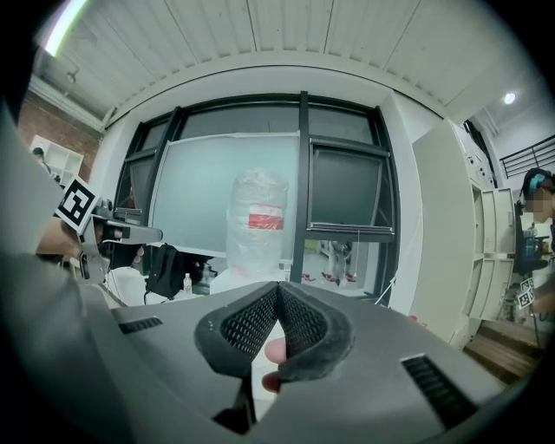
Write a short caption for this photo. A wide-angle wrist view past a gripper toward dark-framed windows in a white-walled room.
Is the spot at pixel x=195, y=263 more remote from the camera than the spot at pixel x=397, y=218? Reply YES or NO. YES
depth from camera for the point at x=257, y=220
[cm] 50
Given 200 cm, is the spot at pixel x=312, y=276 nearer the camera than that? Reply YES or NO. YES
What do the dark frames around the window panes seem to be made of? They look like they are made of metal.
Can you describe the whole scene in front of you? You are in a room with a white ribbed ceiling and a large dark-framed window, with a tall plastic-wrapped bundle standing in front of it. Your gripper jaws are at the bottom of the view, with fingertips visible between them. Another device with a black-and-white square marker is on the left, and a person is partly visible at the right edge near some pale cabinets.
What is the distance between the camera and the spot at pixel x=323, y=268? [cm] 120
